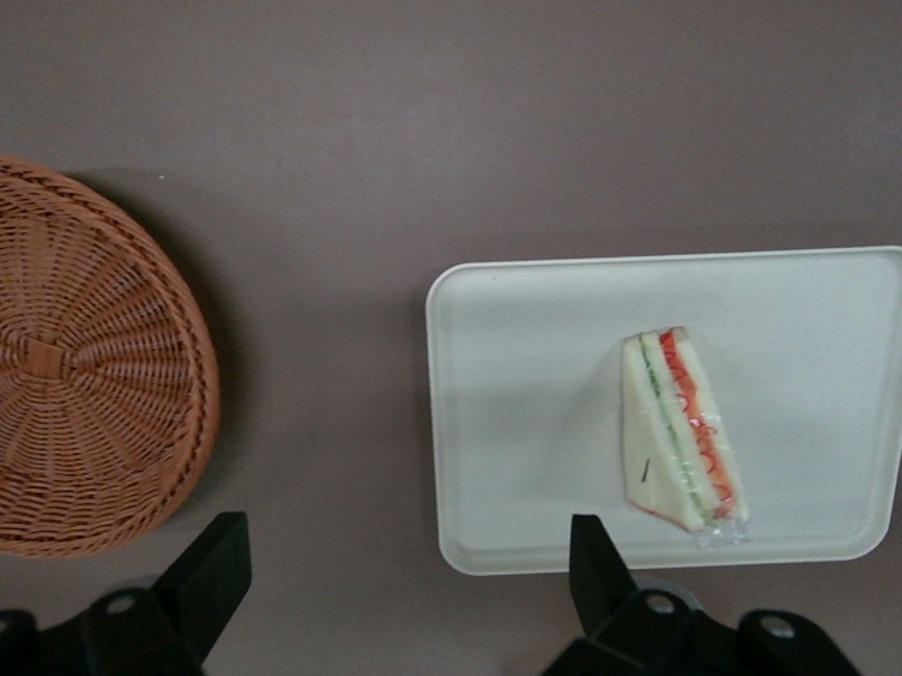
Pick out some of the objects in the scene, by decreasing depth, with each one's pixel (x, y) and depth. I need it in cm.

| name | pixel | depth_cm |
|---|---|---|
| white rectangular tray | [801, 351] | 42.5 |
| brown wicker basket | [109, 379] | 41.9 |
| wrapped sandwich | [680, 462] | 36.3 |

